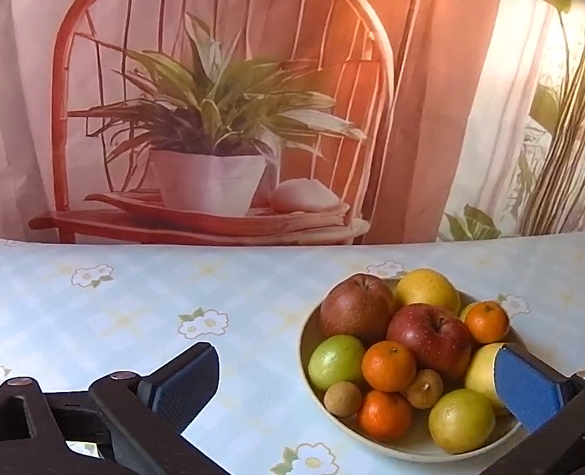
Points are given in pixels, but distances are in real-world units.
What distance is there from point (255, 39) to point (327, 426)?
0.387 metres

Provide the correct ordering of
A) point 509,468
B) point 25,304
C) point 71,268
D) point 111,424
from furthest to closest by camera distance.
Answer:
point 71,268 > point 25,304 > point 111,424 > point 509,468

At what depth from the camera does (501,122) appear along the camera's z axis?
22.71 inches

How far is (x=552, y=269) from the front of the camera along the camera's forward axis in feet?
1.691

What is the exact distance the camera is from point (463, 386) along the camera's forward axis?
334mm

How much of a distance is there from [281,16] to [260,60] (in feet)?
0.175

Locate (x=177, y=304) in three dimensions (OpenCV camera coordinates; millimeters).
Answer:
(-108, 62, 431)

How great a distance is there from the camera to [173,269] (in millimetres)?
475

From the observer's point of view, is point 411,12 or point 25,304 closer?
point 25,304

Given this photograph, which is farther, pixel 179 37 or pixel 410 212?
pixel 410 212

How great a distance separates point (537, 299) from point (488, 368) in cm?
19.4

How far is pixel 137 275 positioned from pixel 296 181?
22.8 cm

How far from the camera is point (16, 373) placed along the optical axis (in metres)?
0.339

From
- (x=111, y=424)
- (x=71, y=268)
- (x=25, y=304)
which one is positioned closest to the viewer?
(x=111, y=424)

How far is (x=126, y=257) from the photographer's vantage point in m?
0.486

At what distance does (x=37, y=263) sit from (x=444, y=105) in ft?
1.678

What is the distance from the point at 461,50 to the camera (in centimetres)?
51.1

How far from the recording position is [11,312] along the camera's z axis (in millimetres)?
397

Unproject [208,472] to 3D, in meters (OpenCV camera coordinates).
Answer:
(-0.014, 0.036, 0.066)

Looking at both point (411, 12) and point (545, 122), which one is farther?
point (545, 122)

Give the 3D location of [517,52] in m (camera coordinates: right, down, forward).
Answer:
(0.277, -0.236, 0.517)

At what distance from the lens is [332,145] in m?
0.563

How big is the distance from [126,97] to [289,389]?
0.365 meters
